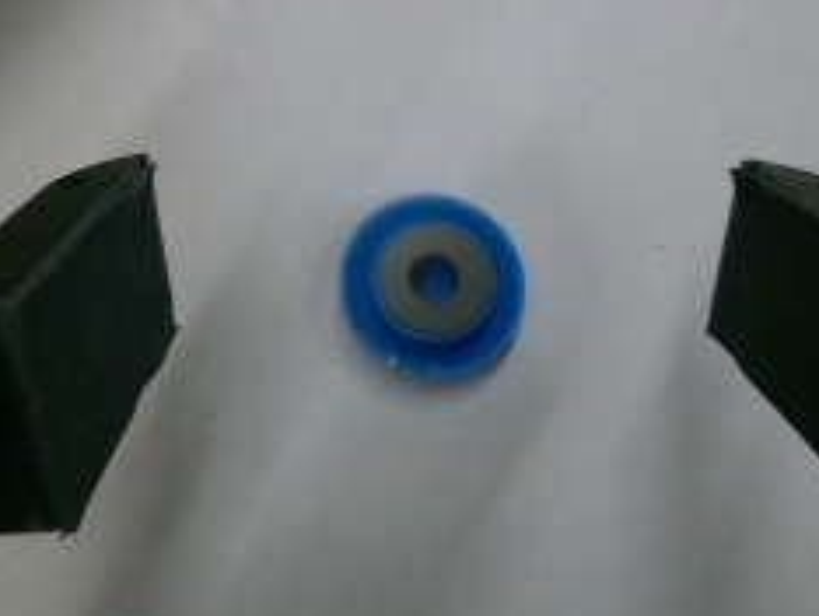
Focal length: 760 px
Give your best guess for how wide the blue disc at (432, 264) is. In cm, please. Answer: 3 cm
